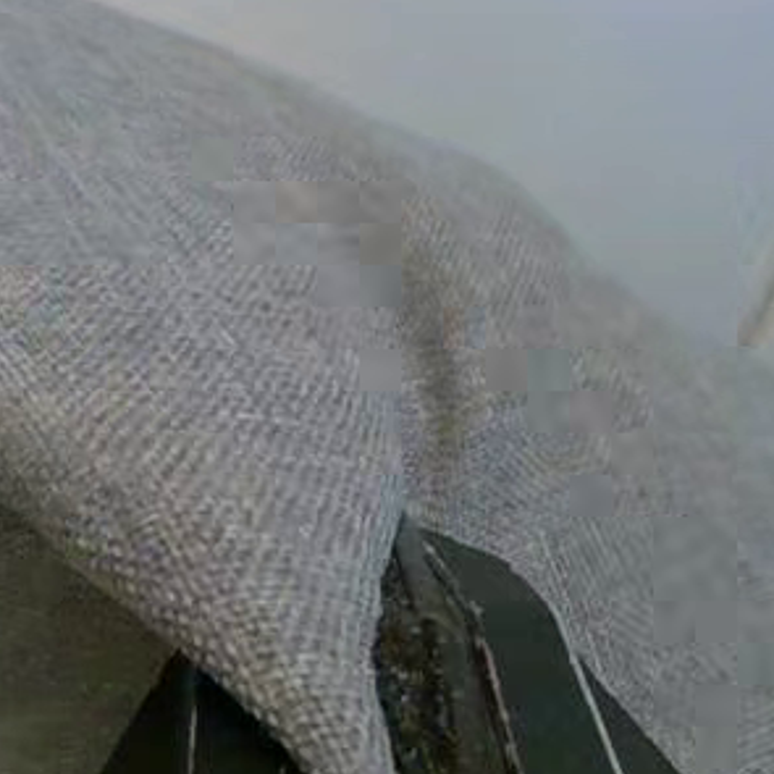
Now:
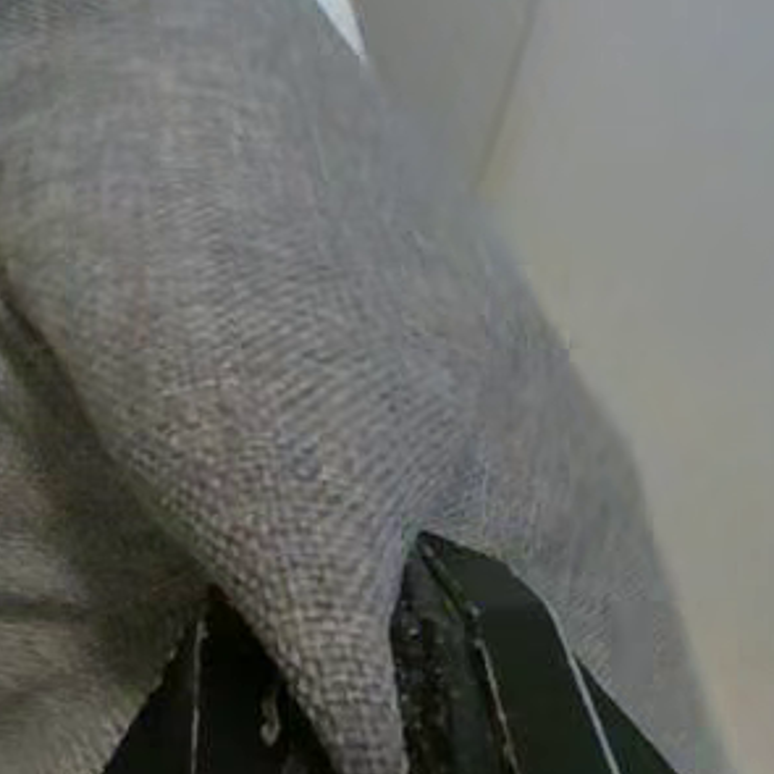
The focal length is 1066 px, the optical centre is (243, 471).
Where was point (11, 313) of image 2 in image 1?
moved
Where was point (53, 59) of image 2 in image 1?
moved
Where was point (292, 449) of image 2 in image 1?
moved
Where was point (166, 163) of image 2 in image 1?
moved
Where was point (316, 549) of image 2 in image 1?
moved
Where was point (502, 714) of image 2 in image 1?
on the gripper
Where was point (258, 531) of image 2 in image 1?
moved
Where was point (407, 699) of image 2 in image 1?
on the gripper
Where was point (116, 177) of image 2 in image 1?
moved
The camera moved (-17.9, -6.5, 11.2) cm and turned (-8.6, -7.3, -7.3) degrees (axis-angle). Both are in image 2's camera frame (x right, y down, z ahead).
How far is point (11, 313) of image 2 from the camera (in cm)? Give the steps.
Match in image 1: it moved, so can't triangulate
Depth by eye ≈ 11.7 cm
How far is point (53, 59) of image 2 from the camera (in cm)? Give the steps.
Match in image 1: it moved, so can't triangulate
Depth by eye ≈ 13.0 cm
